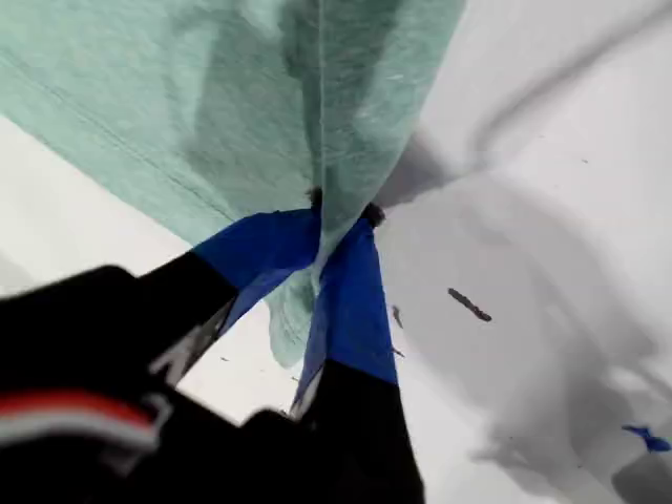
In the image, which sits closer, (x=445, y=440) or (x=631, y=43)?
(x=631, y=43)

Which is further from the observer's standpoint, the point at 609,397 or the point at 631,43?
the point at 609,397

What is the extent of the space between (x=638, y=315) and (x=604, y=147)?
0.179 feet

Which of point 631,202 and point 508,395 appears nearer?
point 631,202

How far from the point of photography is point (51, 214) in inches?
8.28

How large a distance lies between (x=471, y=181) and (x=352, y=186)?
0.031m

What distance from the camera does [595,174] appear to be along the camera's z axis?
0.395 ft

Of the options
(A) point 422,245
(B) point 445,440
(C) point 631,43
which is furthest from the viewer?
(B) point 445,440

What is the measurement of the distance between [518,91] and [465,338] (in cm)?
8.4

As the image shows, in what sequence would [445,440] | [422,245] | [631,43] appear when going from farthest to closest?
1. [445,440]
2. [422,245]
3. [631,43]

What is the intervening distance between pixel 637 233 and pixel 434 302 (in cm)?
5.9

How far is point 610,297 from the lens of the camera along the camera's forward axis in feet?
0.466

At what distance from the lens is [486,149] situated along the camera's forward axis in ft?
0.408

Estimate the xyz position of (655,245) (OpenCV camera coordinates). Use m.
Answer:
(0.079, -0.002, 0.128)

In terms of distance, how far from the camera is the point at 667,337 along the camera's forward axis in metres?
0.145

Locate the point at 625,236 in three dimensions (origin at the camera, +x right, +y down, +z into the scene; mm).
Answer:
(72, -4, 129)

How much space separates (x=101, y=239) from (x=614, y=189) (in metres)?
0.183

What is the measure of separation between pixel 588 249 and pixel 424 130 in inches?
2.09

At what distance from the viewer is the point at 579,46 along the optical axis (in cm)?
10.4

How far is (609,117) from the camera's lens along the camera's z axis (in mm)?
111

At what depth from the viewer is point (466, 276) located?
152 millimetres

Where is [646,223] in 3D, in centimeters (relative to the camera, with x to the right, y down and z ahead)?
(7.5, -0.7, 12.5)

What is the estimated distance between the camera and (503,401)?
184mm
